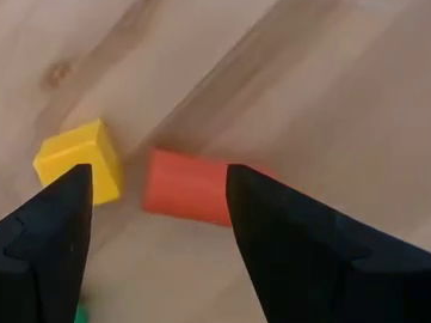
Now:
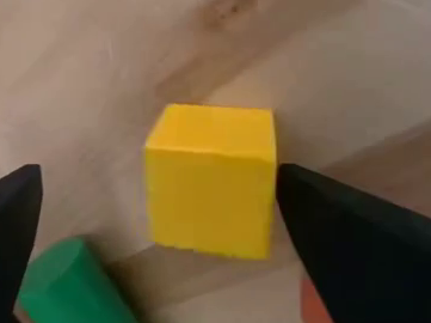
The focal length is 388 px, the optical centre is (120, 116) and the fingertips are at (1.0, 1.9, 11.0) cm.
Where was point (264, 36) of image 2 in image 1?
[81, 83]
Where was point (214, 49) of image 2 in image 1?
[57, 97]
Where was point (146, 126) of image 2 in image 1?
[32, 152]
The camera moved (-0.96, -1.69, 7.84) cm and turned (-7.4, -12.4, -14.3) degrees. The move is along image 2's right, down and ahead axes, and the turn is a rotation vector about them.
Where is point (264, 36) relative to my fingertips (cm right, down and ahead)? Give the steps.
Match in image 1: (81, 83)
Lens distortion: small
Without the rotation = (81, 83) rotated by (7.4, 12.4, 14.3) degrees = (181, 33)
Disparity in x = 181 - 264 = -83 px
Pixels from centre = 181 - 120 = 61 px
Depth = (focal length * move right - pixels from centre * move ahead) / disparity = (388 * (-0.96) - 61 * 7.84) / (-83) = (-372.48 - 478.24) / (-83) = -850.72 / (-83) = 10.2 cm
Right of the camera = (x - centre x) * depth / focal length = (264 - 120) * 10.2 / 388 = 3.8 cm
Down from the camera = (y - centre y) * depth / focal length = (36 - 116) * 10.2 / 388 = -2.1 cm
Offset = (right, down, depth) - fingertips = (3.8, -2.1, 10.2) - (1.0, 1.9, 11.0) = (2.8, -4.0, -0.8) cm
Between the fingers? no
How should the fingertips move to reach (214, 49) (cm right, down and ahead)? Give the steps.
Match in image 1: (57, 97)
Lens distortion: small
Without the rotation = (57, 97) rotated by (7.4, 12.4, 14.3) degrees = (153, 42)
Disparity in x = 153 - 214 = -61 px
Pixels from centre = 153 - 120 = 33 px
Depth = (focal length * move right - pixels from centre * move ahead) / disparity = (388 * (-0.96) - 33 * 7.84) / (-61) = (-372.48 - 258.72) / (-61) = -631.2 / (-61) = 10.3 cm
Right of the camera = (x - centre x) * depth / focal length = (214 - 120) * 10.3 / 388 = 2.5 cm
Down from the camera = (y - centre y) * depth / focal length = (49 - 116) * 10.3 / 388 = -1.8 cm
Offset = (right, down, depth) - fingertips = (2.5, -1.8, 10.3) - (1.0, 1.9, 11.0) = (1.5, -3.7, -0.7) cm
Between the fingers? no
